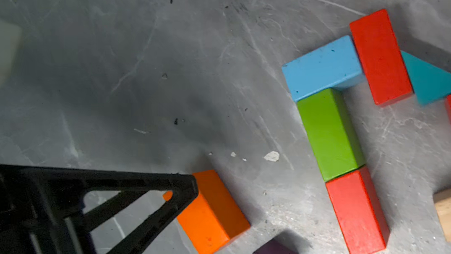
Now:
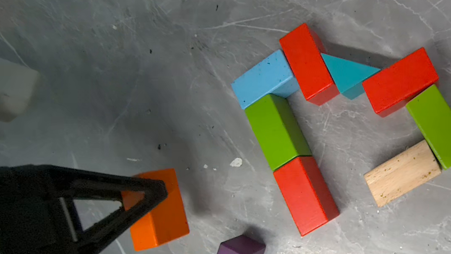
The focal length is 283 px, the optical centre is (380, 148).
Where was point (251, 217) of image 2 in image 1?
[284, 220]
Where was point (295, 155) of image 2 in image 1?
[355, 167]
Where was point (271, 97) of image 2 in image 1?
[331, 91]
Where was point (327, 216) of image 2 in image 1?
[383, 241]
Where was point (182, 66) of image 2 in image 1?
[212, 29]
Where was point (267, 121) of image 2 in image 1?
[323, 121]
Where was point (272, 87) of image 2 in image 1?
[334, 80]
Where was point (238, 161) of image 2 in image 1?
[275, 155]
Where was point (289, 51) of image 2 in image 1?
[360, 41]
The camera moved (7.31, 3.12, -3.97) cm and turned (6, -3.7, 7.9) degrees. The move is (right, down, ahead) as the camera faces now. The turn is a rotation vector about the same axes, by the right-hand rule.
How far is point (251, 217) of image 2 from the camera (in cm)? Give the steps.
In image 1: (284, 220)
Lens distortion: small, but non-square pixels can throw off triangulation
Depth ≈ 28.6 cm
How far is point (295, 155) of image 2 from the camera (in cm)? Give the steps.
In image 1: (355, 167)
Lens distortion: small
With the camera's turn undone = (355, 167) rotated by (-6, 3.7, -7.9) degrees = (378, 199)
Shift in x = 378 − 295 = 83 px
Pixels from centre = 378 − 380 = -2 px
Depth = (focal length × move right − pixels from centre × move ahead) ÷ shift = (283 × 7.31 − (-2) × (-3.97)) ÷ 83 = (2068.73 − 7.94) ÷ 83 = 2060.79 ÷ 83 = 24.8 cm
